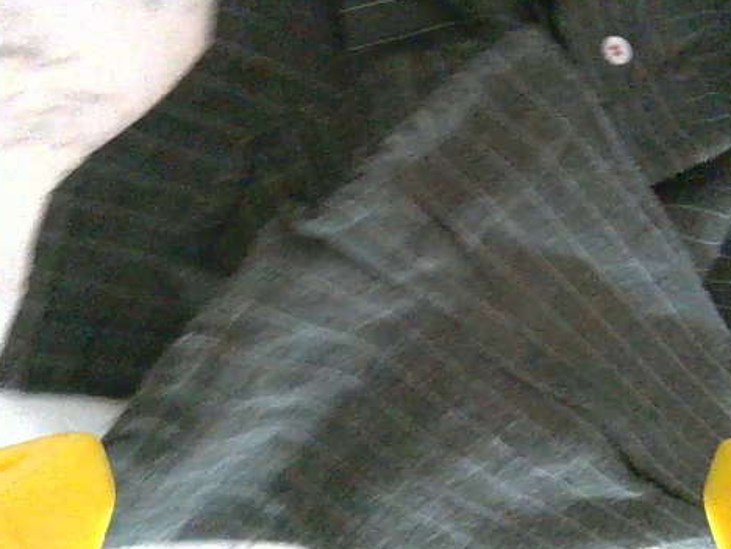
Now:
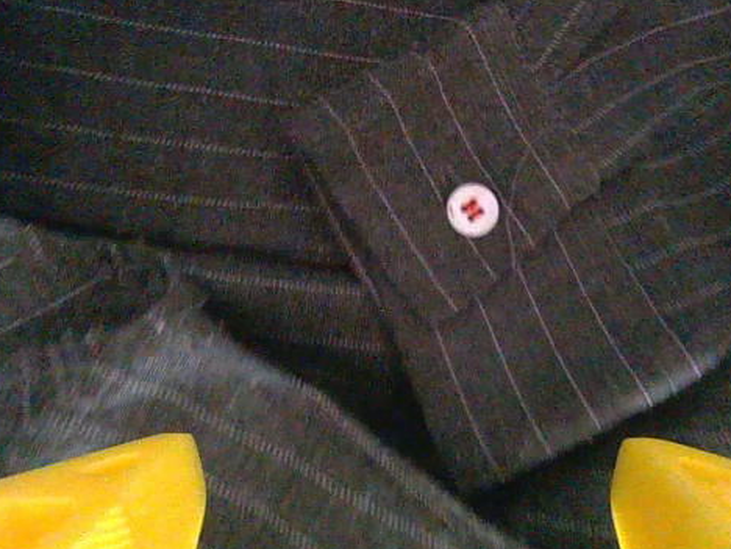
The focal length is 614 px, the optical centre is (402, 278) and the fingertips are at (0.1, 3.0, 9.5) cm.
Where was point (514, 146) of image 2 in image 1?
[640, 22]
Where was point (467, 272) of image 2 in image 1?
[612, 82]
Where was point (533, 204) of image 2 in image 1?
[646, 54]
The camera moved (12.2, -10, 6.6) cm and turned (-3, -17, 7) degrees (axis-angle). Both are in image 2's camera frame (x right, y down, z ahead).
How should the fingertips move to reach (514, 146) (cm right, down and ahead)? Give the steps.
Same point in image 1: (640, 22)
Lens distortion: small
With the camera's turn undone = (640, 22) rotated by (3, 17, -7) degrees = (850, -113)
Disparity in x = 850 - 514 = 336 px
Pixels from centre = 850 - 402 = 448 px
Depth = (focal length * move right - pixels from centre * move ahead) / disparity = (614 * 12.2 - 448 * 6.6) / 336 = (7490.8 - 2956.8) / 336 = 4534 / 336 = 13.5 cm
Right of the camera = (x - centre x) * depth / focal length = (514 - 402) * 13.5 / 614 = 2.5 cm
Down from the camera = (y - centre y) * depth / focal length = (146 - 278) * 13.5 / 614 = -2.9 cm
Offset = (right, down, depth) - fingertips = (2.5, -2.9, 13.5) - (0.1, 3.0, 9.5) = (2.4, -5.9, 4.0) cm
If I closed now, would that point be between the fingertips? no
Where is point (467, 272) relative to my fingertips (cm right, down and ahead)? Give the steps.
Same point in image 1: (612, 82)
Lens distortion: small
With the camera's turn undone = (612, 82) rotated by (3, 17, -7) degrees = (818, -31)
Disparity in x = 818 - 467 = 351 px
Pixels from centre = 818 - 402 = 416 px
Depth = (focal length * move right - pixels from centre * move ahead) / disparity = (614 * 12.2 - 416 * 6.6) / 351 = (7490.8 - 2745.6) / 351 = 4745.2 / 351 = 13.5 cm
Right of the camera = (x - centre x) * depth / focal length = (467 - 402) * 13.5 / 614 = 1.4 cm
Down from the camera = (y - centre y) * depth / focal length = (272 - 278) * 13.5 / 614 = -0.1 cm
Offset = (right, down, depth) - fingertips = (1.4, -0.1, 13.5) - (0.1, 3.0, 9.5) = (1.3, -3.1, 4.0) cm
If I closed now, would that point be between the fingertips? no
